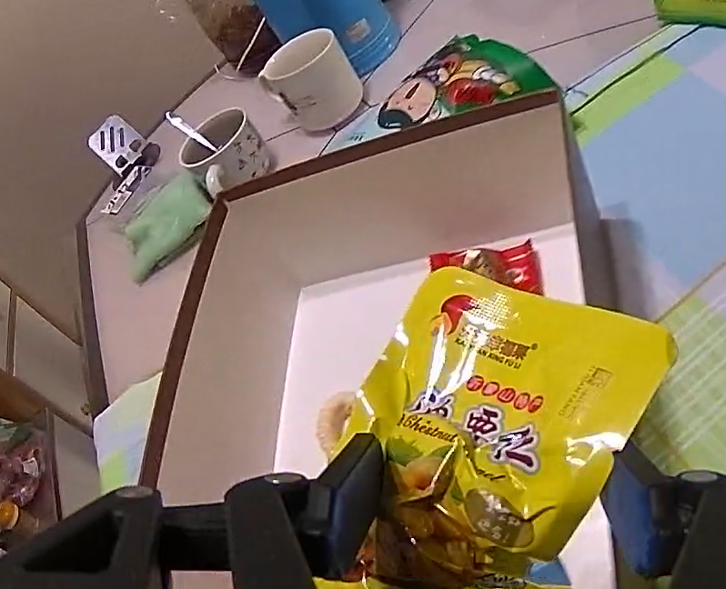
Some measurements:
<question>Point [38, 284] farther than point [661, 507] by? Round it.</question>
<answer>Around 1.35 m.</answer>
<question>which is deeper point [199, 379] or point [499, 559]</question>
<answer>Point [199, 379].</answer>
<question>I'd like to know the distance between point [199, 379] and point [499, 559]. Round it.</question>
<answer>Around 0.30 m.</answer>
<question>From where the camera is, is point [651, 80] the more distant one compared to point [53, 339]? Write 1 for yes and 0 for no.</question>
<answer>0</answer>
